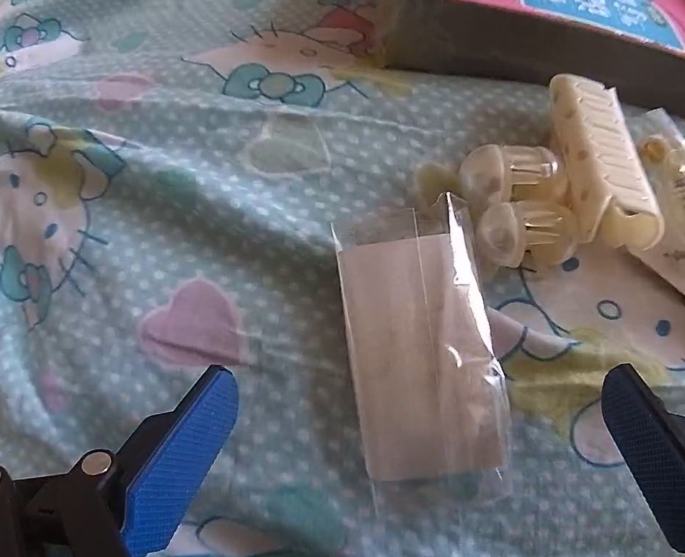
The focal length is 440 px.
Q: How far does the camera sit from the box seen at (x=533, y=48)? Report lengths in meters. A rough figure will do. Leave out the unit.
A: 0.15
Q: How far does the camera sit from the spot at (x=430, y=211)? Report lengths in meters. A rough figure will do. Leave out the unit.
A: 0.15
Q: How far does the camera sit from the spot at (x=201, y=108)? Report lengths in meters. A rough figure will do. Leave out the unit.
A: 0.16
